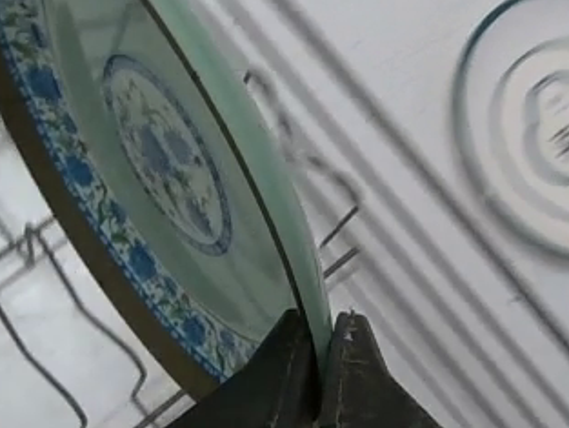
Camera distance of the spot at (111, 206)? 219 millimetres
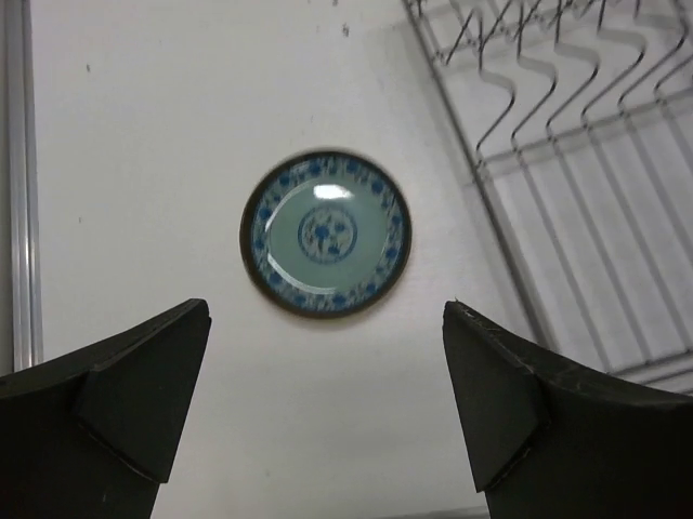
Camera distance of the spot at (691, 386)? 325 millimetres
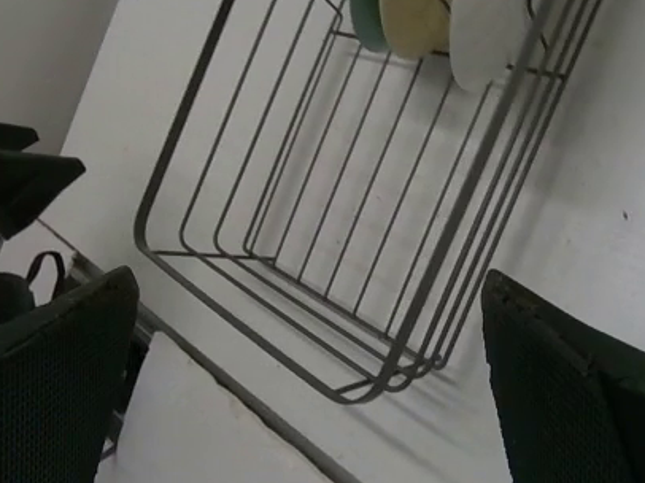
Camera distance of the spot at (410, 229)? 442 millimetres
